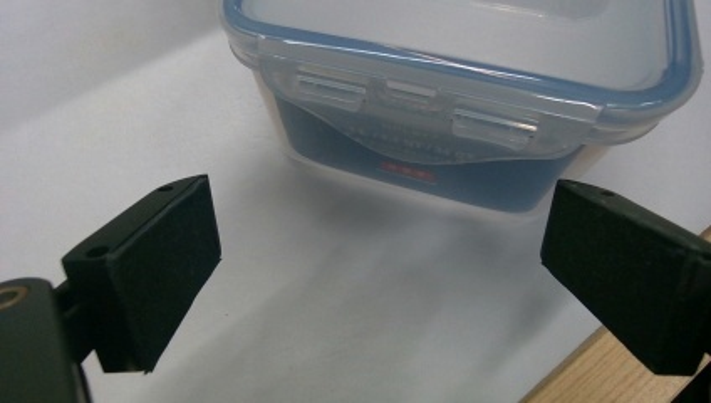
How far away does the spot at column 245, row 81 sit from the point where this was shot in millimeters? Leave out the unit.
179
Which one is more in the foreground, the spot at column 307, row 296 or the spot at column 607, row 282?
spot at column 607, row 282
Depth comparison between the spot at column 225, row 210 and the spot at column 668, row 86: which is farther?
spot at column 225, row 210
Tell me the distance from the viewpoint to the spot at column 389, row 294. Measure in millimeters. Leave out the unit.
127
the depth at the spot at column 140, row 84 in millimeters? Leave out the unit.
181
